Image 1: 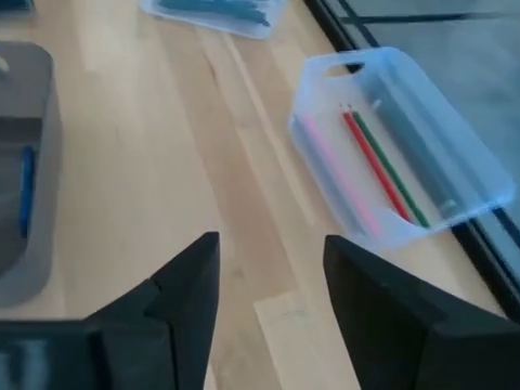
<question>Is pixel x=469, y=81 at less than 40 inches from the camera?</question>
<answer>no</answer>
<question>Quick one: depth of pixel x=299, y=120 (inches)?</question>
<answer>14.8</answer>
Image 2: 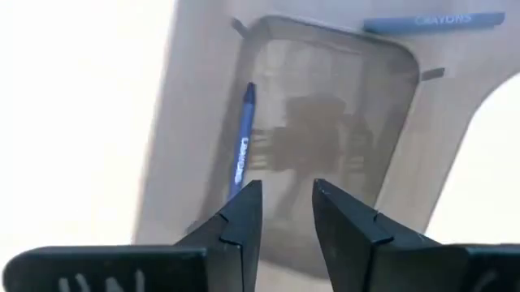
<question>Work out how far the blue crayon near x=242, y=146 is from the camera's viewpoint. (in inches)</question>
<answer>7.4</answer>
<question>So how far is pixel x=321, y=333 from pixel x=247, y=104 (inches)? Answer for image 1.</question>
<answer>9.9</answer>
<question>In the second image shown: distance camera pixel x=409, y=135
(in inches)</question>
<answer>6.9</answer>
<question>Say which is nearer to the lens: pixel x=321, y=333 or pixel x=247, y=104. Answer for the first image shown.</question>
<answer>pixel x=321, y=333</answer>
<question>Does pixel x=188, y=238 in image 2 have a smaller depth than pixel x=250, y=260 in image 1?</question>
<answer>yes</answer>
